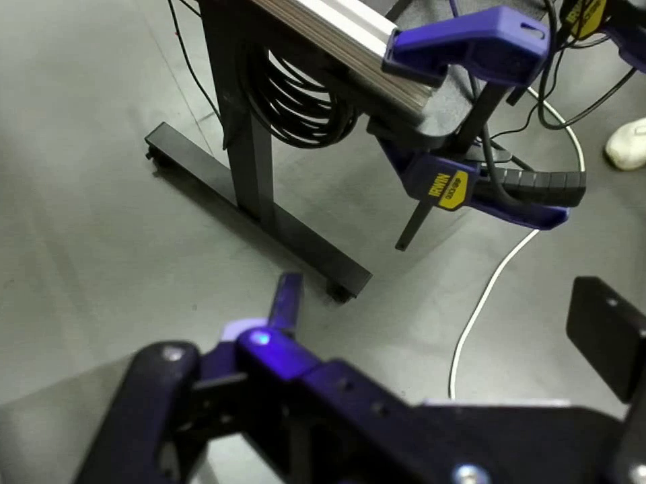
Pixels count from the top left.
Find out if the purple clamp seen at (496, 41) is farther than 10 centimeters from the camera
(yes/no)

yes

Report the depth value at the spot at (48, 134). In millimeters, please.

The camera is separated from the spot at (48, 134) by 1150 millimeters.

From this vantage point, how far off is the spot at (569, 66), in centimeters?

From the lens, the spot at (569, 66) is about 138.4 centimeters away.

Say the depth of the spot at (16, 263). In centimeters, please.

From the viewpoint of this photo, the spot at (16, 263) is 105.3 centimeters away.

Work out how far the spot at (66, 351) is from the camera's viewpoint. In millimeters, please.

The z-distance from the camera to the spot at (66, 351) is 1012 millimeters.

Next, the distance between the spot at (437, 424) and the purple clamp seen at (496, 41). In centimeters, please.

A straight line from the spot at (437, 424) to the purple clamp seen at (496, 41) would be 21.2 centimeters long.

